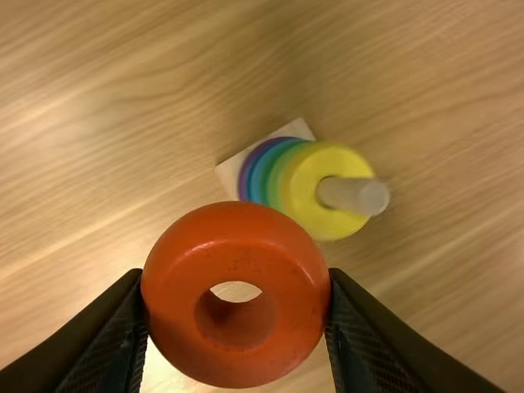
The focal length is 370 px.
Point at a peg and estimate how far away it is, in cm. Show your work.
Position in the image: (357, 194)
Edge pixels: (352, 212), (354, 177)
Size in pixels = √((354 − 352)² + (212 − 177)²) = 35 px
True size ≈ 1.5 cm
Distance from the camera = focal length × true size ÷ size in pixels = 370 × 1.5 ÷ 35 = 15.9 cm
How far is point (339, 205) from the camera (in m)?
0.172
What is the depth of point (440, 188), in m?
0.325
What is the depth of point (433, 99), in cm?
32.6
